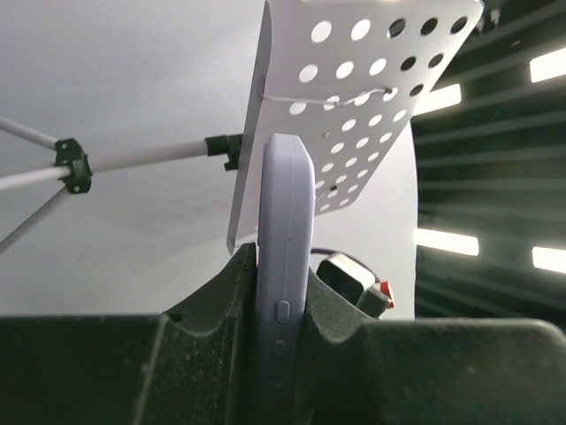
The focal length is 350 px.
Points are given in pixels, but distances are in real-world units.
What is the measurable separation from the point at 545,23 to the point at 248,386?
89.73 inches

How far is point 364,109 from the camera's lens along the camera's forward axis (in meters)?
0.43

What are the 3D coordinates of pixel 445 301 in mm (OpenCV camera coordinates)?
(1280, 652, 2608)

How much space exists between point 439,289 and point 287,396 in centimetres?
288.6

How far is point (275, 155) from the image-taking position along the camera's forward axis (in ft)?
0.29

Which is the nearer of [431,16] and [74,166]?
[431,16]

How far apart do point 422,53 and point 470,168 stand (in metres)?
2.17

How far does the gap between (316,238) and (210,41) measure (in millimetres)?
476

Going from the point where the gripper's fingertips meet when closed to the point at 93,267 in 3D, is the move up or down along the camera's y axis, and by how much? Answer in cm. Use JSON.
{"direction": "down", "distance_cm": 8.1}

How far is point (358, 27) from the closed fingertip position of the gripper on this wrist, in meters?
0.26

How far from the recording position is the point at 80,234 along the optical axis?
2.096 feet

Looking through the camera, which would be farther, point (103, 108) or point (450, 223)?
point (450, 223)

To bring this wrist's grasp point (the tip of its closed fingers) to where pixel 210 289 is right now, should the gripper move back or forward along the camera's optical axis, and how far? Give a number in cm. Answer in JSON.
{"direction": "back", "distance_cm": 5.3}

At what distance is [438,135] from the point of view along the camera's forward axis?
241.4 centimetres

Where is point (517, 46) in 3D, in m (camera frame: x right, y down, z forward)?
(1.273, -0.890, 1.804)

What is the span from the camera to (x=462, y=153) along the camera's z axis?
7.461ft

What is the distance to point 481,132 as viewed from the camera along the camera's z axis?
6.910ft

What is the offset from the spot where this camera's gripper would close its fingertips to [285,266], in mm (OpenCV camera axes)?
(4, -5, -60)

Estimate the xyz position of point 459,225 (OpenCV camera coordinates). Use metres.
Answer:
(1.276, 0.069, 2.399)

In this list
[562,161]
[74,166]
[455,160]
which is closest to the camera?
[74,166]

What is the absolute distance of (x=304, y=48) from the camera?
307mm

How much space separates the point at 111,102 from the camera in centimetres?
65.8

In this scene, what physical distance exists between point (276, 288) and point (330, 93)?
1.078 feet

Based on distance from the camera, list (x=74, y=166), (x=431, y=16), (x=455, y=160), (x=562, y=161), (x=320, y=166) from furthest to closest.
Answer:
(x=455, y=160) > (x=562, y=161) > (x=320, y=166) > (x=74, y=166) > (x=431, y=16)

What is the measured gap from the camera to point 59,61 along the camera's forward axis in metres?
0.62

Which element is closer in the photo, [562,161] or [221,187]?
[221,187]

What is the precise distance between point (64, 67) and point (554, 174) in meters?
2.19
